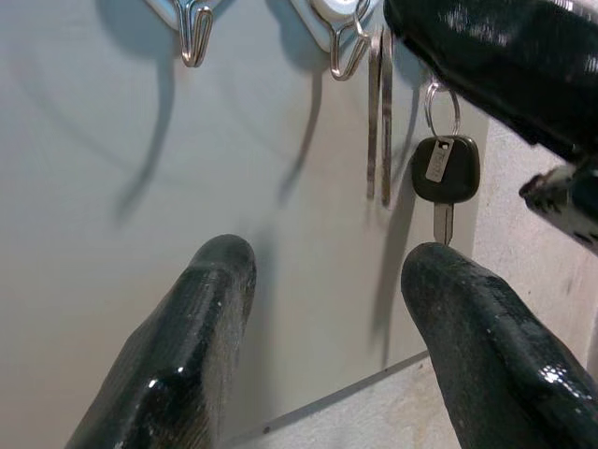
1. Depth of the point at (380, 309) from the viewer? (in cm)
Roughly 19.8 centimeters.
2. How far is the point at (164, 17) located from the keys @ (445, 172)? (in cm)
Roughly 14.3 centimeters.
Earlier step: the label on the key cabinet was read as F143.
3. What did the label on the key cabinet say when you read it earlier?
The key cabinet label said F143.
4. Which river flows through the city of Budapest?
The Danube
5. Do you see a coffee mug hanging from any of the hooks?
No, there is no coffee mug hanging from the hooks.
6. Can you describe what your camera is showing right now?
Metal hooks on a pale panel hold hanging items, including a key with a black head, while dark, shiny gripper fingers reach in from the edges.
